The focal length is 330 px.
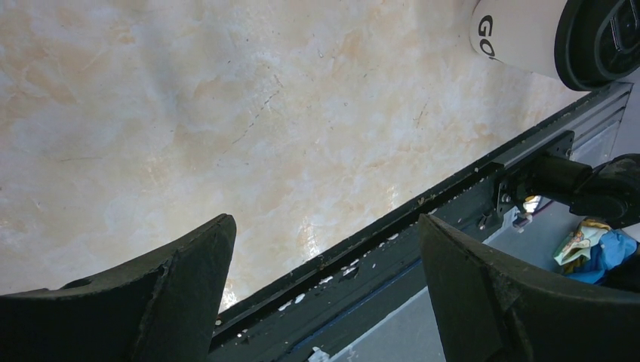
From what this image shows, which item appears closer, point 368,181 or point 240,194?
point 240,194

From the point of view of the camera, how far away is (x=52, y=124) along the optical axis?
0.17 metres

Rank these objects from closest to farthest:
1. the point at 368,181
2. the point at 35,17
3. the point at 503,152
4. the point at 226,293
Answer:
the point at 35,17
the point at 226,293
the point at 368,181
the point at 503,152

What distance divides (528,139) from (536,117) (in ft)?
0.10

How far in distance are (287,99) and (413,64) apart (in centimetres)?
12.9

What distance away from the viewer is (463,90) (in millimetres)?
348

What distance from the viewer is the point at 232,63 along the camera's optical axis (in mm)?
210

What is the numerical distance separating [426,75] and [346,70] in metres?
0.09

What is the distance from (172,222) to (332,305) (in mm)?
202

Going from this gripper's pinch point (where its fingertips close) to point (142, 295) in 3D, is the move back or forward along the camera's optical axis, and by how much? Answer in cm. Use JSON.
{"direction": "back", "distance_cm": 7.4}

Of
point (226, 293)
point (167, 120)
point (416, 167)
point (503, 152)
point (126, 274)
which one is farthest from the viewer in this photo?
point (503, 152)

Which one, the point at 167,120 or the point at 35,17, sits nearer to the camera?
the point at 35,17

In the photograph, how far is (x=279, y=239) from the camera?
0.28m

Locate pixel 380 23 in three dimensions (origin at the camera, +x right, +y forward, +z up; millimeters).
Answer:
(44, 260, 126)

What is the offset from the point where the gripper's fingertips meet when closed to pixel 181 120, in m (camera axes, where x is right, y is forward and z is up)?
(-0.091, 0.056, 0.058)

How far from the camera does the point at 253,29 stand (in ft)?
0.69

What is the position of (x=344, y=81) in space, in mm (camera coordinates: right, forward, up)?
(15, 262, 80)

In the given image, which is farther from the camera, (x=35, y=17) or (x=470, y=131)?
(x=470, y=131)

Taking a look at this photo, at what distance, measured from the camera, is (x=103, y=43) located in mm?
171

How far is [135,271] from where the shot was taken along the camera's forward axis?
82mm

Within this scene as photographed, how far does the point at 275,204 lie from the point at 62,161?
141 mm

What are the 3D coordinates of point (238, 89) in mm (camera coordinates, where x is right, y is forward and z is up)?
(-58, 218, 61)

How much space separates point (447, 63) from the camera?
0.32m

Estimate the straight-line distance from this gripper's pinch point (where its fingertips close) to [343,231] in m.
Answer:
0.18

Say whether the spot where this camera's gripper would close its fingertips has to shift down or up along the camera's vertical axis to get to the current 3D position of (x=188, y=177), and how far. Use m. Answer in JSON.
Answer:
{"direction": "up", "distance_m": 0.022}

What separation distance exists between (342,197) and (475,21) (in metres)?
0.21

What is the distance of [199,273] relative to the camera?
10.9 centimetres
